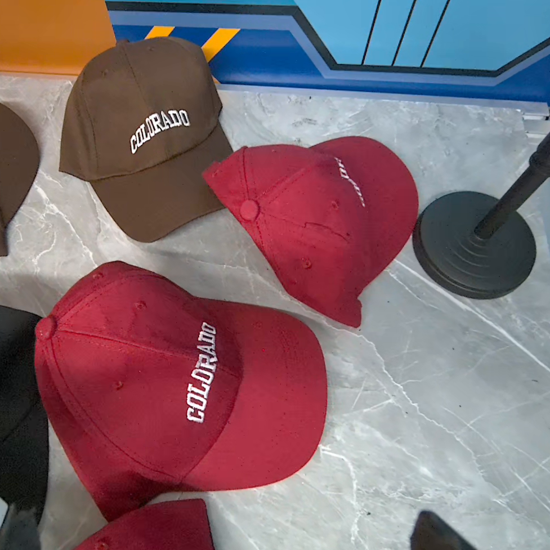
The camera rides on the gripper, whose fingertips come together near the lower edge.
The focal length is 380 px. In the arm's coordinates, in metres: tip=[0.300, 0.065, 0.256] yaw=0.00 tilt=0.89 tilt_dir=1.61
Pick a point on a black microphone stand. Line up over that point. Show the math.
Black microphone stand: at (473, 245)
Where the gripper would land: (241, 511)
Gap right in the image ≈ 0.234 m
Gap up in the image ≈ 0.224 m
Image right, in the arm's axes = (cos(yaw), sin(yaw)) = (cos(0.00), sin(0.00)) = (1.000, 0.000)
Image up, in the arm's axes = (-sin(yaw), cos(yaw)) = (0.000, 1.000)
Move = gap right · image right + gap up · image up = 0.234 · (1.000, 0.000) + 0.224 · (0.000, 1.000) = (0.234, 0.224) m
Goal = tip + move = (0.300, 0.065) + (0.234, 0.224) = (0.534, 0.289) m
Distance to move = √(0.234² + 0.224²) = 0.324 m
Lined up already (within 0.02 m)? 0.324 ≥ 0.02, so no
